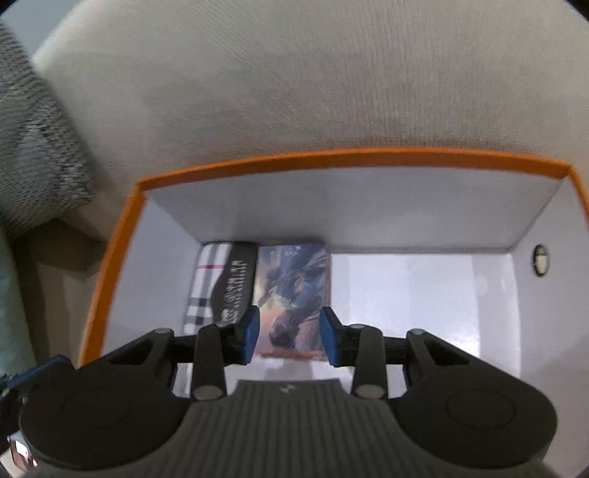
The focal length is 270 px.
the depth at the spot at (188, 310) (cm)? 22.8 centimeters
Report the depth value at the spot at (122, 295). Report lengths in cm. 16.3 centimeters
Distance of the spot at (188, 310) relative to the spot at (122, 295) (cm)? 7.3 centimeters
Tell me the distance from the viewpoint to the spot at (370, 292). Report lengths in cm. 20.4 centimeters
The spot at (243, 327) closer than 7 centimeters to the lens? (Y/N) N
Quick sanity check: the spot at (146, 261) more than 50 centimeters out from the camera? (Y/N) N
